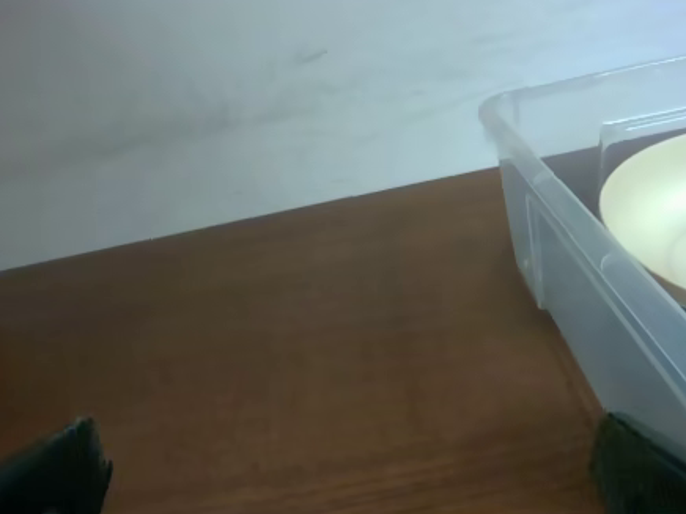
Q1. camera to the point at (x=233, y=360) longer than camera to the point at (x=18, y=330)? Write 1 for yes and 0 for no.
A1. 0

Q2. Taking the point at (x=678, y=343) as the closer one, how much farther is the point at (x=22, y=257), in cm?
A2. Approximately 55.3 centimetres.

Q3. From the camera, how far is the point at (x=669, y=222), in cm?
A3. 35.0 centimetres from the camera.

